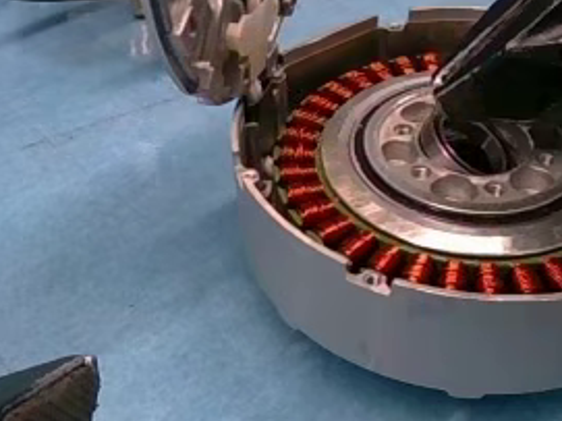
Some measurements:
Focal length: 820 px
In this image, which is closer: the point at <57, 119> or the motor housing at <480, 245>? the motor housing at <480, 245>
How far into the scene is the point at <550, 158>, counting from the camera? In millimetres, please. 149 millimetres
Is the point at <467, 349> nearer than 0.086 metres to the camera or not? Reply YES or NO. NO
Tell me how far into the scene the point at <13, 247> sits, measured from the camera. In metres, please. 0.175 metres
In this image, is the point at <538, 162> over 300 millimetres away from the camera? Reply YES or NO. NO
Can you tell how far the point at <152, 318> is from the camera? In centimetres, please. 15.8 centimetres
